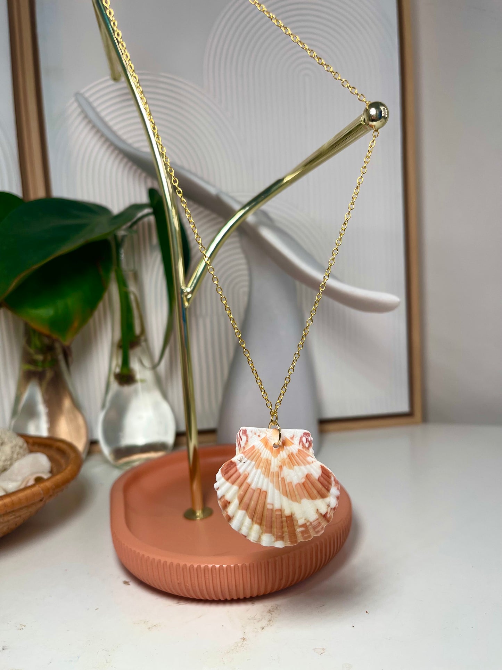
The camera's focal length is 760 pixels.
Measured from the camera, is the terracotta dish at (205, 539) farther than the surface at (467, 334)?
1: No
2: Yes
1: No

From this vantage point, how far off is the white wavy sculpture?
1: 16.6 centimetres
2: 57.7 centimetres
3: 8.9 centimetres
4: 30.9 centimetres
2: 57.7 centimetres

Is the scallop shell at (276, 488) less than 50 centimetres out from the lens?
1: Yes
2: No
1: Yes

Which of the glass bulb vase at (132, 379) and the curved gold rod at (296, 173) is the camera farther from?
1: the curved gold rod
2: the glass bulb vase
2: the glass bulb vase

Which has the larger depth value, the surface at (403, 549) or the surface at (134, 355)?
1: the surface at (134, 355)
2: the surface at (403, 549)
1: the surface at (134, 355)

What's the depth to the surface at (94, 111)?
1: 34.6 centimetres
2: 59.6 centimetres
2: 59.6 centimetres

